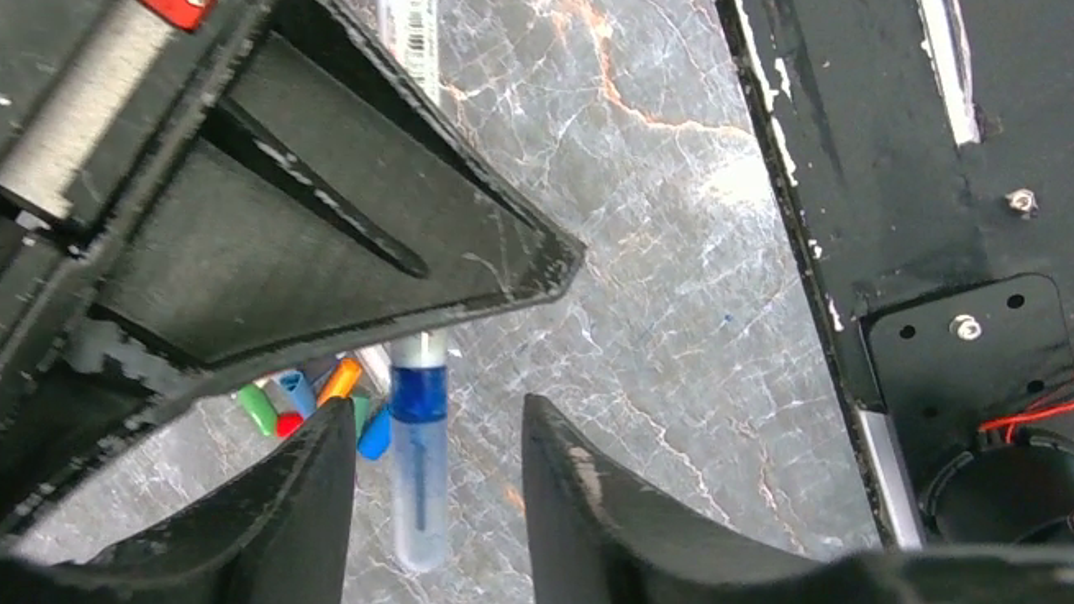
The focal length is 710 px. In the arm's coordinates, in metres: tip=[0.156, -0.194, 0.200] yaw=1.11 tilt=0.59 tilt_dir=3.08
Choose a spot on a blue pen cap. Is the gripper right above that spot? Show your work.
Blue pen cap: pixel (417, 383)
Going straight down, the gripper lands at: (543, 222)
Gap right in the image ≈ -0.005 m
Gap up in the image ≈ 0.004 m
Image right, in the arm's axes = (cos(yaw), sin(yaw)) = (cos(1.11), sin(1.11)) = (0.445, 0.896)
Image up, in the arm's axes = (-sin(yaw), cos(yaw)) = (-0.896, 0.445)
Move = gap right × image right + gap up × image up = -0.005 × (0.445, 0.896) + 0.004 × (-0.896, 0.445) = (-0.006, -0.003) m
New position = tip + move = (0.156, -0.194) + (-0.006, -0.003) = (0.150, -0.197) m
Distance to move = √((-0.006)² + (-0.003)²) = 0.007 m
Lined up (within 0.02 m)? 0.007 < 0.02, so yes
